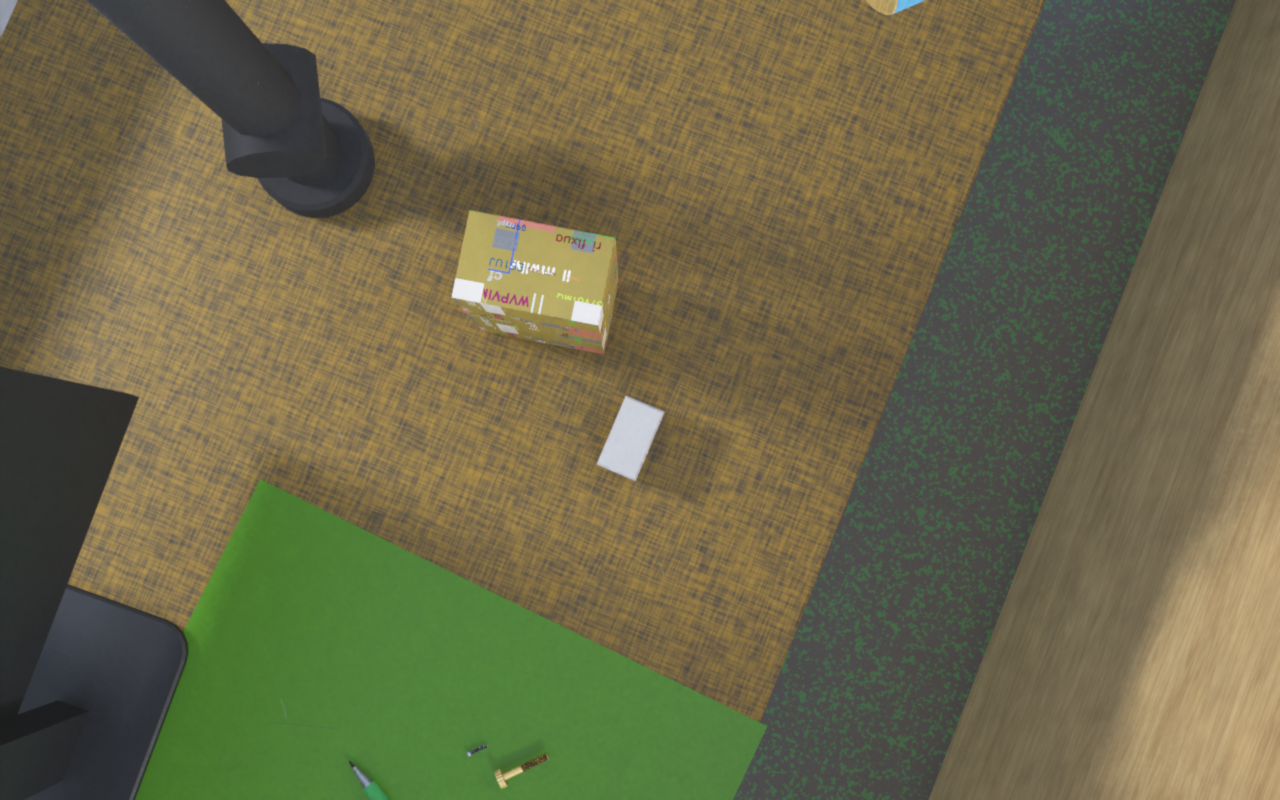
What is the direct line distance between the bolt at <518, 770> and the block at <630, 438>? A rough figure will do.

That's roughly 0.27 metres.

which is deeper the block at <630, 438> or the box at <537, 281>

The block is the farther one.

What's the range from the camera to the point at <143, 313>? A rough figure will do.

That's 1.04 metres.

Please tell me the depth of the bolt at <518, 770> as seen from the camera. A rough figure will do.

Maybe 1.00 metres.

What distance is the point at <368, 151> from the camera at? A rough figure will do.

The depth is 1.02 metres.

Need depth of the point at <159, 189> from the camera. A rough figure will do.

It's 1.05 metres away.

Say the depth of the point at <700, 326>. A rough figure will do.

Somewhere near 1.04 metres.

